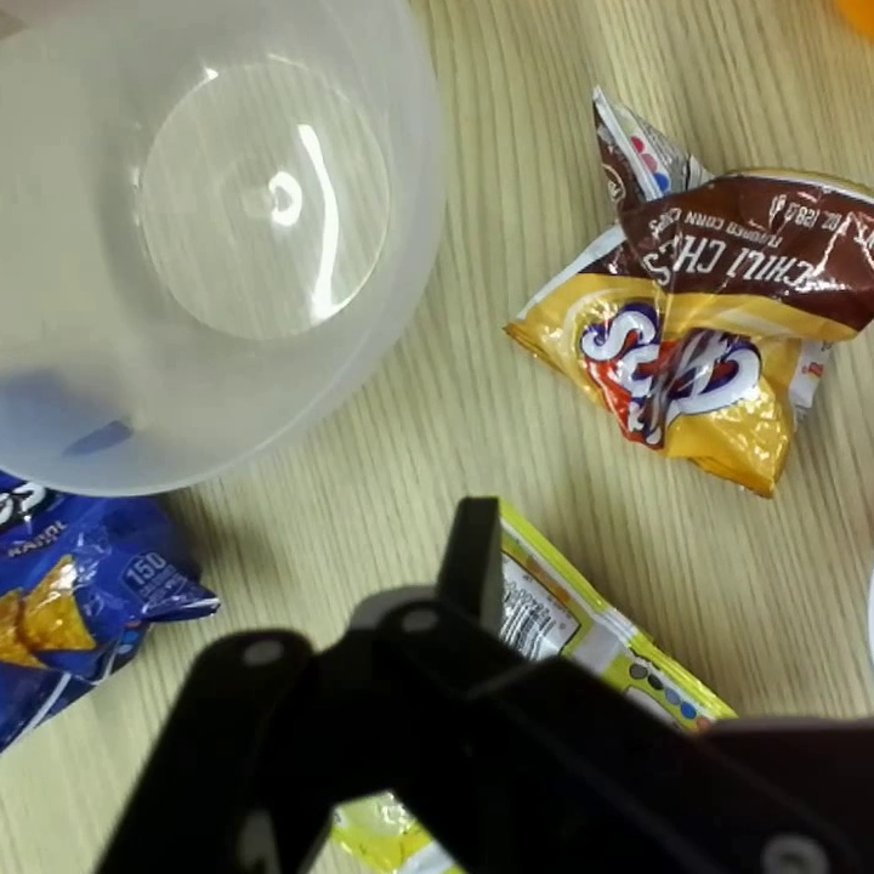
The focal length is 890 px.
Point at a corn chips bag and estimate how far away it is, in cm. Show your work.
Position in the image: (722, 310)
Opposite edges: (648, 447), (758, 171)
Apparent size = sqrt((758 - 648)**2 + (447 - 171)**2) = 297 px
Actual size ~ 9.0 cm
Depth = focal length * actual size / apparent size = 890 * 9.0 / 297 = 27.0 cm
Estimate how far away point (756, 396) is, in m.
0.273
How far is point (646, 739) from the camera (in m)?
0.087
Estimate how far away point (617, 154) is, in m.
0.257
